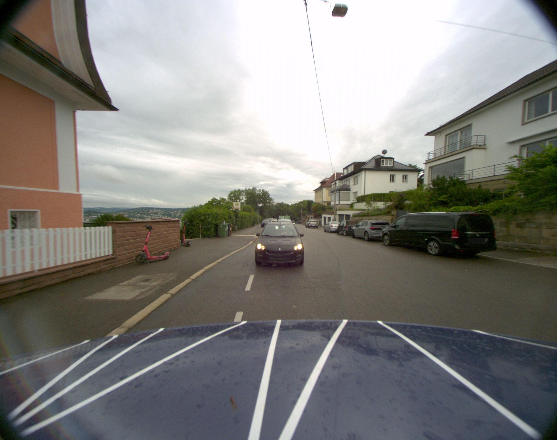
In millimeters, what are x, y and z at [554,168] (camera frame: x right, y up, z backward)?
(10833, 2129, -7712)

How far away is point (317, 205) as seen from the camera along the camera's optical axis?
51.6 metres

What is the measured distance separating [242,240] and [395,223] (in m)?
9.63

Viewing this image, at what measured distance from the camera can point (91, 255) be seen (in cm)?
502

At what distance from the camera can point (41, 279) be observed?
3.95m

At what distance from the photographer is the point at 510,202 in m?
11.0

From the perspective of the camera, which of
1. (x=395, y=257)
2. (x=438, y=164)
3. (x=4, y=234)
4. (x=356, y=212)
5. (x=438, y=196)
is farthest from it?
(x=356, y=212)

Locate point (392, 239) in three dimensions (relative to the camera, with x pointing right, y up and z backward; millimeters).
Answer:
(6483, -988, -11224)

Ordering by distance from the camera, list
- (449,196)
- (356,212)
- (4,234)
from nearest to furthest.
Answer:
1. (4,234)
2. (449,196)
3. (356,212)

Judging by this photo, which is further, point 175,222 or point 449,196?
point 449,196

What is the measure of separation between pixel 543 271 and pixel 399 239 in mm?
4700

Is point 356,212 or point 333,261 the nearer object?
point 333,261

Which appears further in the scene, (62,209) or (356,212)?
(356,212)

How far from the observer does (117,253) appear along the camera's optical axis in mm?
5761

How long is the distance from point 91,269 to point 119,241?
111cm

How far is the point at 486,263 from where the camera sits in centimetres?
757

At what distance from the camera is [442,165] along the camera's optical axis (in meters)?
19.2

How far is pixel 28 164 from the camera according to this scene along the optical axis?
5222mm

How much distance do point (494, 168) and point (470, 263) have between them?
13.6m

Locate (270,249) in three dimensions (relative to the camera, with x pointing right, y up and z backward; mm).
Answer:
(-305, -885, -6452)

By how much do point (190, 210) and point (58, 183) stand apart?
8.55 m

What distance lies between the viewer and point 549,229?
26.4ft

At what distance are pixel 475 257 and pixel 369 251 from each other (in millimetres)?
4142
